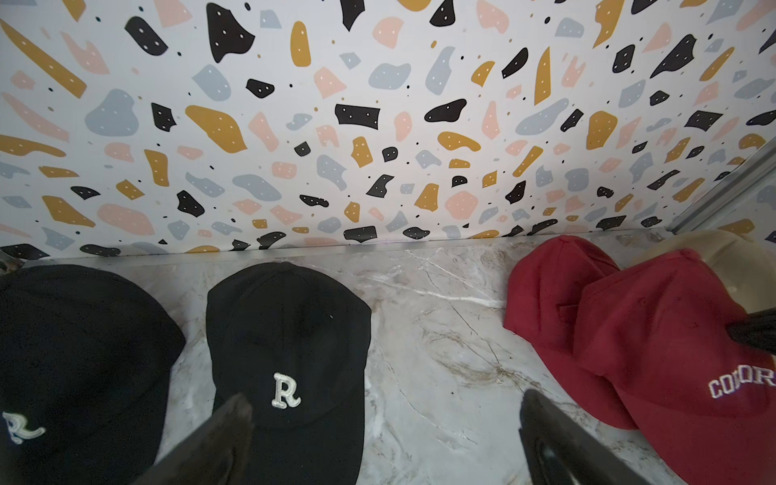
Measured at the fingertips, my distance to the corner black cap at (76, 357) is 32 centimetres.
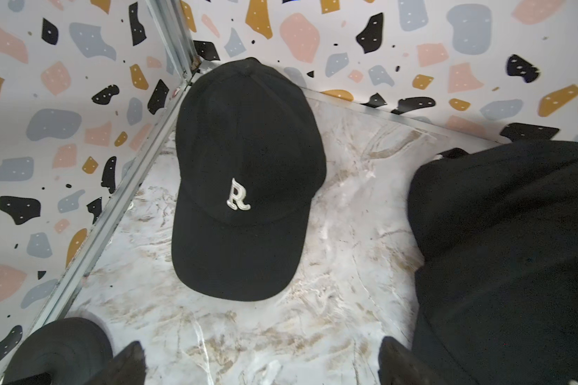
Measured at the fingertips, my distance to the lone black cap at (241, 182) is 17 centimetres.
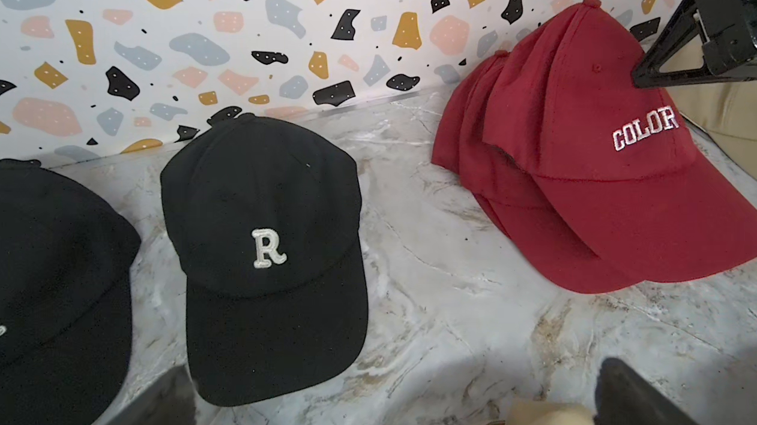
Measured at the fingertips, my distance to the black caps at (260, 229) is 27 centimetres.
